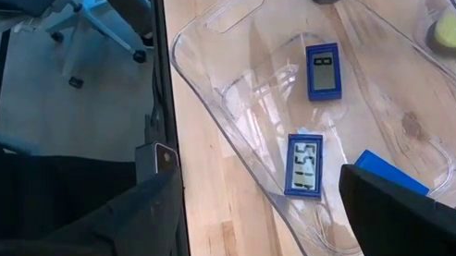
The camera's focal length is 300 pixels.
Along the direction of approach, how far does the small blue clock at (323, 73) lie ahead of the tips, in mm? 227 mm.
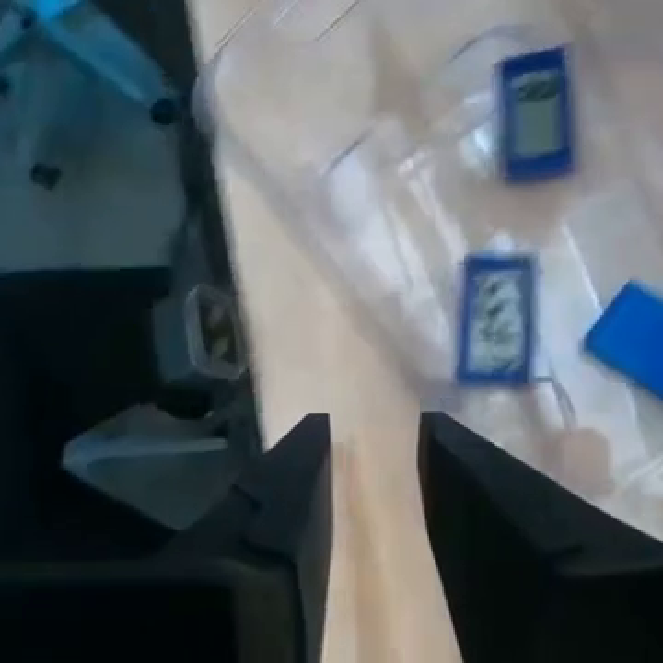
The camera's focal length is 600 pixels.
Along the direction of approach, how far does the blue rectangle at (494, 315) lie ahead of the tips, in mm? 168 mm.
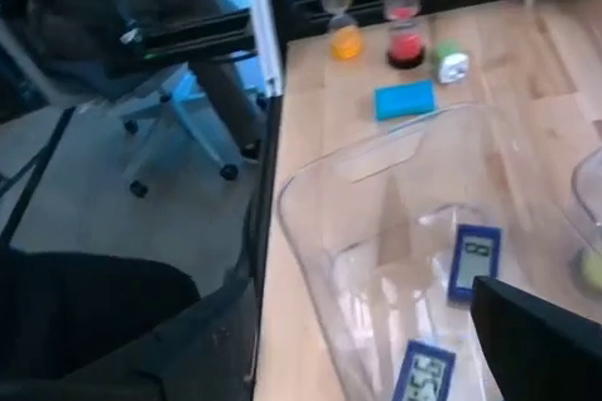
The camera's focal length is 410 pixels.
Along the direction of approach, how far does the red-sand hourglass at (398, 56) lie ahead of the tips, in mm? 420 mm.
